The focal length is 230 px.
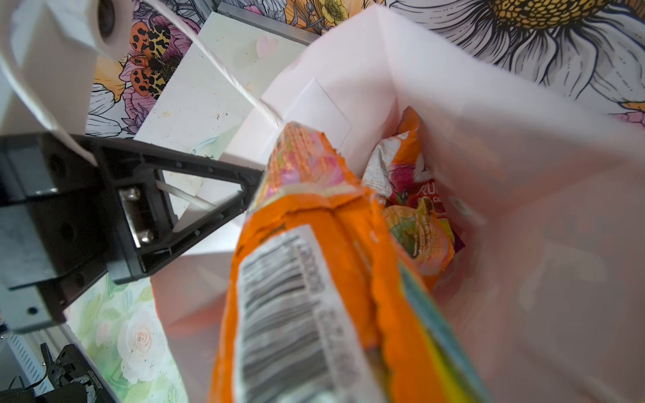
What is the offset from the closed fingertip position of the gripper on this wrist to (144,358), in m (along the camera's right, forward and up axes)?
(-0.308, 0.312, -0.194)

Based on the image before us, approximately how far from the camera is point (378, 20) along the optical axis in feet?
0.356

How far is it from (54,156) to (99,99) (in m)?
0.577

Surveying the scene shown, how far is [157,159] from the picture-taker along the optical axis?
11.2 centimetres

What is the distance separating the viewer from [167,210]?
129 millimetres

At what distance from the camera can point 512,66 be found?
30.4 centimetres

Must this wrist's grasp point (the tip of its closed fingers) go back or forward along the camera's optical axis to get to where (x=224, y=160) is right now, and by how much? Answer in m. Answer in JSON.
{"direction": "forward", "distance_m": 0.043}

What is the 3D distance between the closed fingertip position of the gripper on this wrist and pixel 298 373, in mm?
54

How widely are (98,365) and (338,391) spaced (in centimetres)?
62.0

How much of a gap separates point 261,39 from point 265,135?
45.5 centimetres

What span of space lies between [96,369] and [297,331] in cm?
61.5

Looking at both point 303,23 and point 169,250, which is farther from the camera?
point 303,23

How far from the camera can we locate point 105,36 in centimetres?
11.4

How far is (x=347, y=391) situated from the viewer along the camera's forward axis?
41 millimetres

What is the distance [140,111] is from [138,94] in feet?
0.118

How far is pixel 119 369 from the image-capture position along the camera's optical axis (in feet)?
1.363

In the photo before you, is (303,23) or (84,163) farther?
(303,23)

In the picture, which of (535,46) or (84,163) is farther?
(535,46)

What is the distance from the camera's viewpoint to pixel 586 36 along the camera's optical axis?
0.240m

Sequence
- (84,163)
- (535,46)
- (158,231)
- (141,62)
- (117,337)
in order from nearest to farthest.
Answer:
(84,163) < (158,231) < (535,46) < (117,337) < (141,62)

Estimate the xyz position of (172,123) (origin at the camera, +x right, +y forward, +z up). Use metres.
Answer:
(-0.311, 0.491, 0.184)

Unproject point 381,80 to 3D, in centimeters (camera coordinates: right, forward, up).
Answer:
(4.1, 14.1, 7.8)

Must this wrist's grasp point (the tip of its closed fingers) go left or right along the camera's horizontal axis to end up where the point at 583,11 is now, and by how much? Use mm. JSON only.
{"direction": "right", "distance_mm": 266}

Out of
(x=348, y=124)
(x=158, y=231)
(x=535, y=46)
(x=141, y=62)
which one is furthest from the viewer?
(x=141, y=62)

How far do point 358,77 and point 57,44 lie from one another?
0.466 feet

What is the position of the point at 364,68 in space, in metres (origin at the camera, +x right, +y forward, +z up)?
(0.028, 0.132, 0.079)

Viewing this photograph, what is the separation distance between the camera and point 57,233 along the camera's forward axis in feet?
0.277
